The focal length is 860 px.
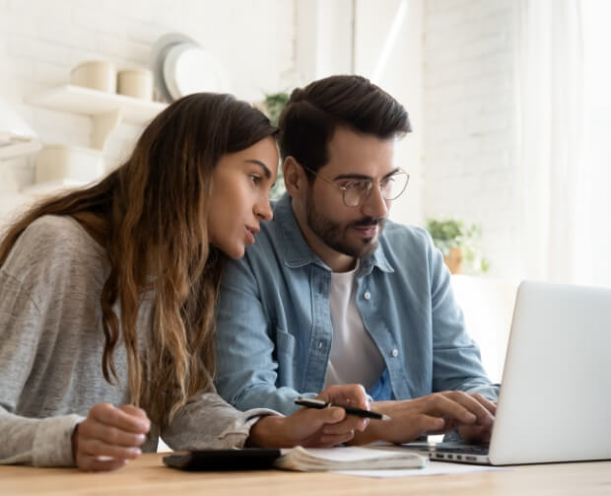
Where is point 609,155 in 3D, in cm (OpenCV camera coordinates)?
(137, -42, 388)

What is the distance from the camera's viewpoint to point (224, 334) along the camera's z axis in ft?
5.34

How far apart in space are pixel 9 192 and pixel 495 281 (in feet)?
6.60

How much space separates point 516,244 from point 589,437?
9.72 ft

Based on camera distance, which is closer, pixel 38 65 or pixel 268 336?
pixel 268 336

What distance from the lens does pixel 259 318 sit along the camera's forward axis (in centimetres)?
169

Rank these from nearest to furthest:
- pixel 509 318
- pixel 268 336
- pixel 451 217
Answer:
pixel 268 336 < pixel 509 318 < pixel 451 217

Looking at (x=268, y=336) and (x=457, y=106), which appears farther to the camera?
(x=457, y=106)

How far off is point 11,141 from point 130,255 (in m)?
2.02

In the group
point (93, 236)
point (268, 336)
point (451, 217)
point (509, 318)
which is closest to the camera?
point (93, 236)

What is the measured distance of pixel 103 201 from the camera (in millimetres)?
1553

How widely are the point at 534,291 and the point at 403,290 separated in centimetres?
75

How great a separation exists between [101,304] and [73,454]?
0.39m

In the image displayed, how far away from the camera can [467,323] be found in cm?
331

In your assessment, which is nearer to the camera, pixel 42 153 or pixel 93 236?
pixel 93 236

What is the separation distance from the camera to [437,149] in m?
4.56

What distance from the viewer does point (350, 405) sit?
4.21ft

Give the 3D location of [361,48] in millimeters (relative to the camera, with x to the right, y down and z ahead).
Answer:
(288, -1030, 4461)

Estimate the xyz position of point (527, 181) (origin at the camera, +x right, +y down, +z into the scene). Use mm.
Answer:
(1024, -304, 3975)

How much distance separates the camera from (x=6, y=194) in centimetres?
351

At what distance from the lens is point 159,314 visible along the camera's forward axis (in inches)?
57.6

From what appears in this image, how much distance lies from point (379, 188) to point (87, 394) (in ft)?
2.61

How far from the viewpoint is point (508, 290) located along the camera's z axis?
11.5 feet
